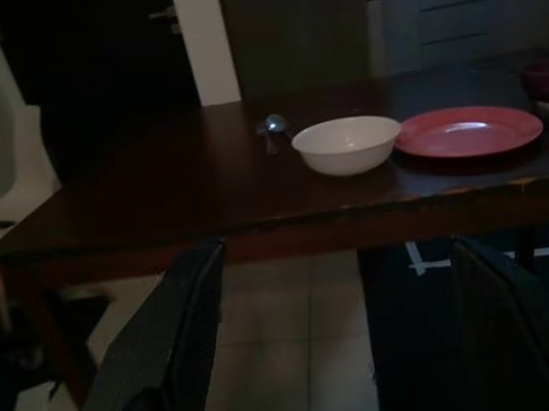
**what is distance of the spot at 424,229 to the camera
Reply in plain English.**
The camera is 545 millimeters from the spot at 424,229.

**please estimate depth for the spot at 531,202
Reply in plain English.**
Maybe 516 millimeters.

**Distance between the spot at 295,146 and the spot at 120,365 please
Reply in plain English.**
Straight line: 587 millimeters.

**What distance separates the spot at 482,148 from the camera? Reply in plain English.**
About 589 millimeters from the camera.

**For this image, determine the depth of the spot at 295,146. Reply in plain English.**
645 millimeters, roughly.

**Could you estimate how far the spot at 120,365 is from the camera? Reply in plain English.**
The camera is 70 millimeters from the spot at 120,365.

**What's the distance to the spot at 140,382 from the camera position? Reply in plain English.**
67 millimeters.

